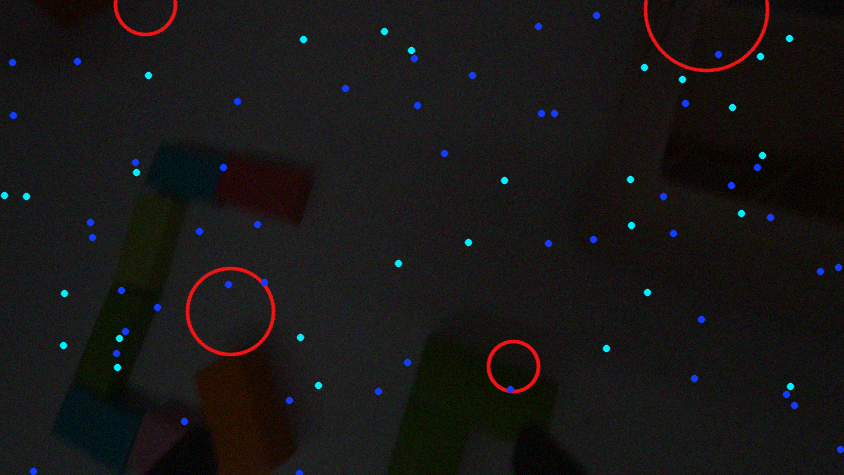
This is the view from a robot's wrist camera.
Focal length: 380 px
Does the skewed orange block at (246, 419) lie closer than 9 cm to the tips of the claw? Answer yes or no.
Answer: no
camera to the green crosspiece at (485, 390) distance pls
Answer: 17.4 cm.
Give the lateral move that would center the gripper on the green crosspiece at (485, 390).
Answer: 5.2 cm to the right.
